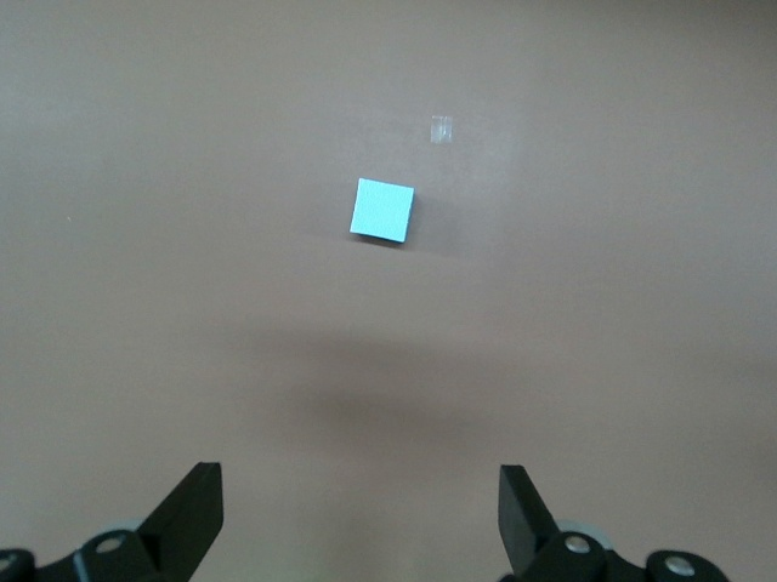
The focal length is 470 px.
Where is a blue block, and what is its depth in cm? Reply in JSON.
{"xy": [383, 212], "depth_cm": 53.4}
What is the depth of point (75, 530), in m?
0.641
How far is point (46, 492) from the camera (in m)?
0.642
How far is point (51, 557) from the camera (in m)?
0.640
